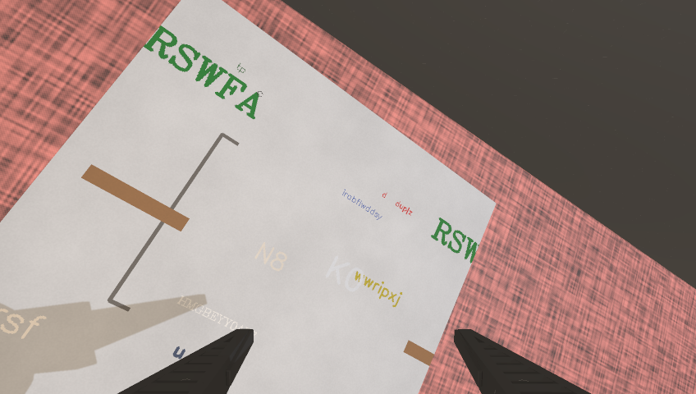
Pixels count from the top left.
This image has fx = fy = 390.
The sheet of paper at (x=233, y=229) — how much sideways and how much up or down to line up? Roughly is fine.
57 mm left, 18 mm up
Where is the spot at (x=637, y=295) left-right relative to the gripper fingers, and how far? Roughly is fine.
213 mm right
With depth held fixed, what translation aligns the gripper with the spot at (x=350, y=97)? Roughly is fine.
1 mm left, 85 mm up
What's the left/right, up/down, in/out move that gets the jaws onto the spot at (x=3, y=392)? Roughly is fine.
133 mm left, 36 mm down, 26 mm forward
